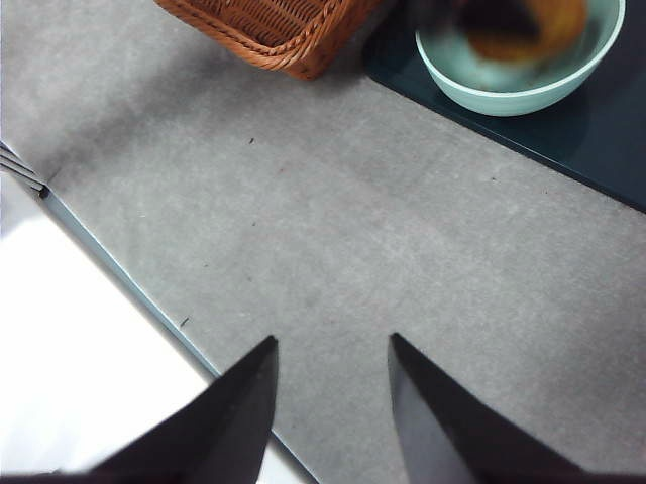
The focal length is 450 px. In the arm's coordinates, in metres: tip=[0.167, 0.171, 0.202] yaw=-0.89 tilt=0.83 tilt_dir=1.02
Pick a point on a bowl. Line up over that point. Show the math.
Bowl: at (506, 95)
Where the gripper would land: (430, 398)
Error right in the image ≈ 0.065 m
Error up in the image ≈ 0.163 m
Image right, in the arm's axes = (cos(yaw), sin(yaw)) = (cos(-0.89), sin(-0.89)) = (0.629, -0.777)
Image up, in the arm's axes = (-sin(yaw), cos(yaw)) = (0.777, 0.629)
Move = error right × image right + error up × image up = 0.065 × (0.629, -0.777) + 0.163 × (0.777, 0.629) = (0.168, 0.052) m
Goal = tip + move = (0.167, 0.171) + (0.168, 0.052) = (0.335, 0.223) m
Length of the move = √(0.168² + 0.052²) = 0.176 m
Already lined up (within 0.02 m)? 0.176 ≥ 0.02, so no
